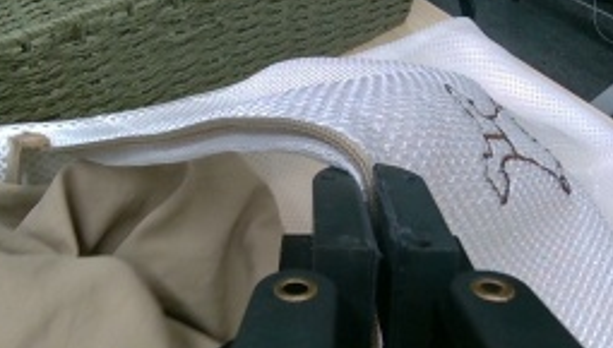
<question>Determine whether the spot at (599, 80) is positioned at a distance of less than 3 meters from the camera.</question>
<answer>Yes.</answer>
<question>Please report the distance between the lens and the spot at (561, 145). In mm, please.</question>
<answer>From the lens, the spot at (561, 145) is about 379 millimeters away.</answer>
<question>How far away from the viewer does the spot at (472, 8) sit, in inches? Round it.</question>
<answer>The spot at (472, 8) has a depth from the camera of 64 inches.</answer>
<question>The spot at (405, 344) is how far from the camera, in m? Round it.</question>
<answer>The spot at (405, 344) is at a depth of 0.08 meters.</answer>
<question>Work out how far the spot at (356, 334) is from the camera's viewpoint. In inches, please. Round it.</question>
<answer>The spot at (356, 334) has a depth from the camera of 3 inches.</answer>
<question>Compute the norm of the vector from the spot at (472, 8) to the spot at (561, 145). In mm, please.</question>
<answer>The spot at (561, 145) lies at a distance from the spot at (472, 8) of about 1396 millimeters.</answer>
